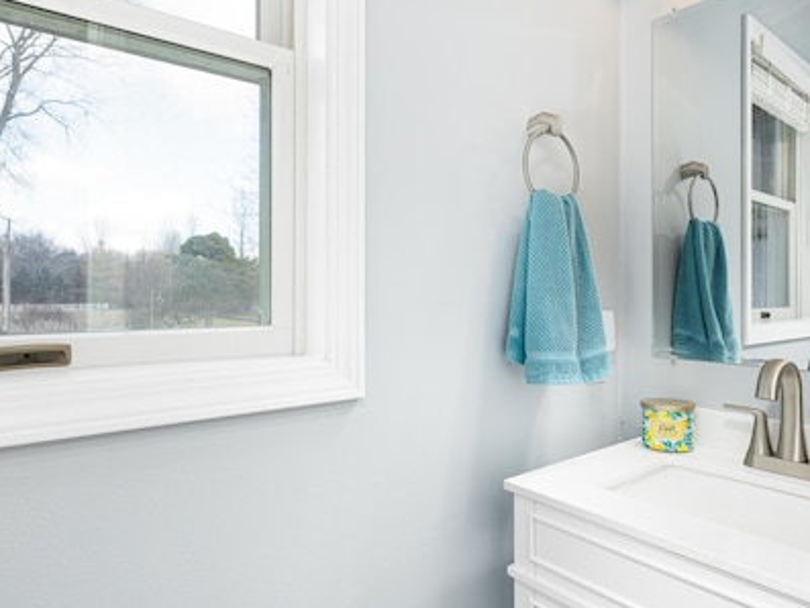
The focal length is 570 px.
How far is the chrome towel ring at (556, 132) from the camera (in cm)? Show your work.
Endpoints: (536, 113), (536, 189)
Physical span ≈ 16.9 cm
Span in pixels = 189 - 113 = 76 px
Depth = focal length · physical span / span in pixels = 570 · 16.9 / 76 = 126.8 cm
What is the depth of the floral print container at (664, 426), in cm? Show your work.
Endpoints: (641, 426), (695, 426)
Physical span ≈ 12.3 cm
Span in pixels = 695 - 641 = 54 px
Depth = focal length · physical span / span in pixels = 570 · 12.3 / 54 = 129.8 cm
